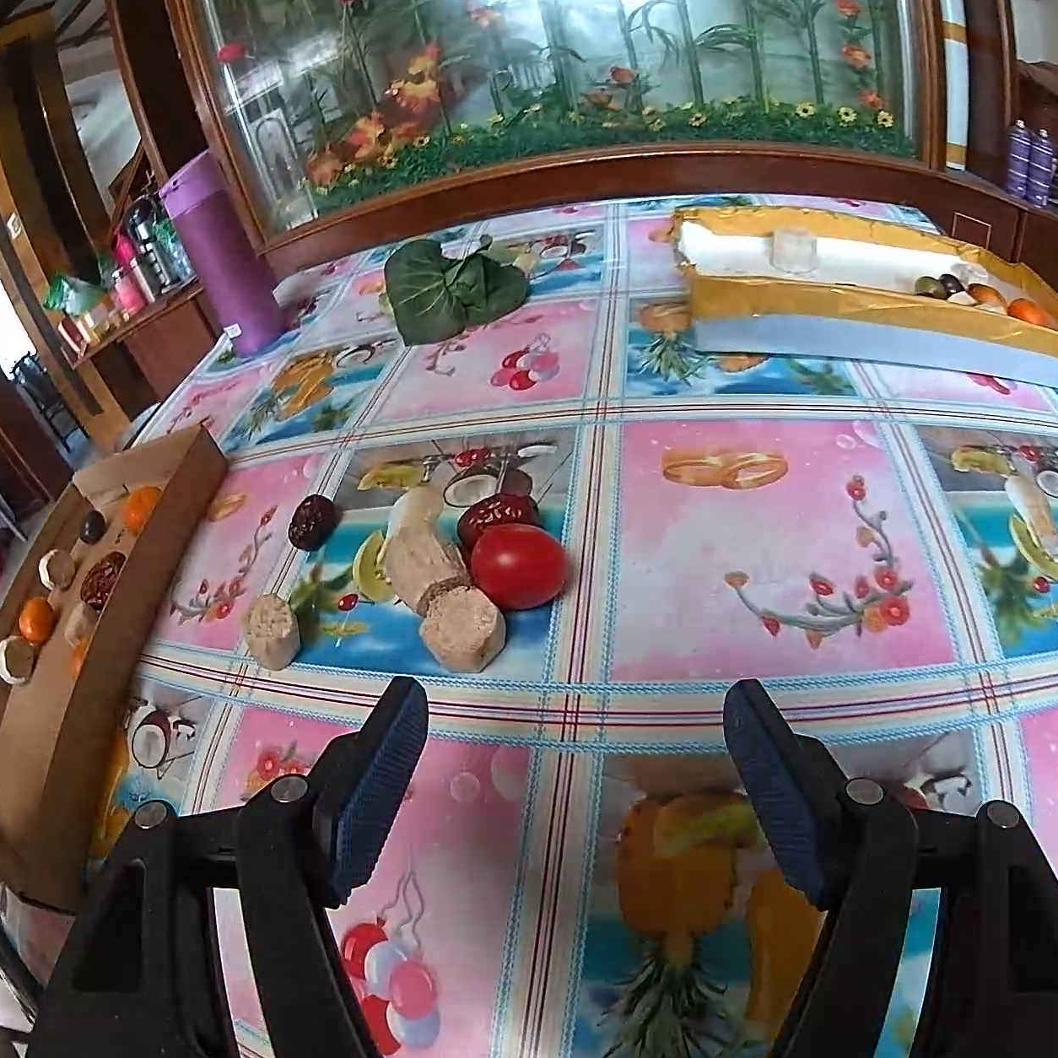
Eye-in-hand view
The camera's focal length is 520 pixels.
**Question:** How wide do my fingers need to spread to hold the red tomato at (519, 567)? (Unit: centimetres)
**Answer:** 3.3

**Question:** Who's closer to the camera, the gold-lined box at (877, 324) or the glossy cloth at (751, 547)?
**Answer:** glossy cloth

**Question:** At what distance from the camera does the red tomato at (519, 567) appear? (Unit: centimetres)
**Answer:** 16.9

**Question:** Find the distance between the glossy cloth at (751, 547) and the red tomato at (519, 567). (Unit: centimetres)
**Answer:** 8.6

